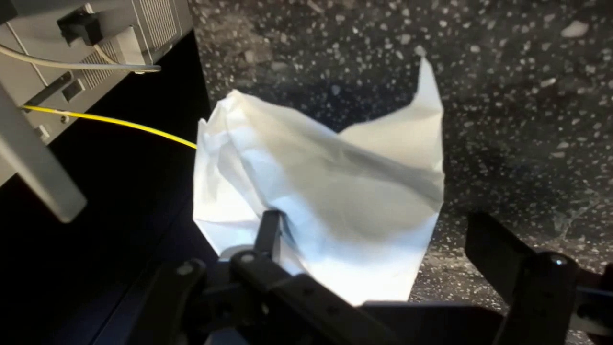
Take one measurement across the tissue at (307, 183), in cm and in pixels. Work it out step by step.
Real size ≈ 11.1 cm
Opposite edges: (193, 186), (444, 180)
Size in the image = √((444 − 193)² + (186 − 180)²) = 251 px
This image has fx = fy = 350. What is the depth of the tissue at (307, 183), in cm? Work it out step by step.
Distance from the camera = focal length × real size ÷ size in the image = 350 × 11.1 ÷ 251 = 15.5 cm
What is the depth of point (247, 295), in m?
0.11
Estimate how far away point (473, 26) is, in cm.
10.0
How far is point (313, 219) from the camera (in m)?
0.15
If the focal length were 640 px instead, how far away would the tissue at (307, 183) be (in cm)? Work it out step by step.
Distance from the camera = focal length × real size ÷ size in the image = 640 × 11.1 ÷ 251 = 28.3 cm
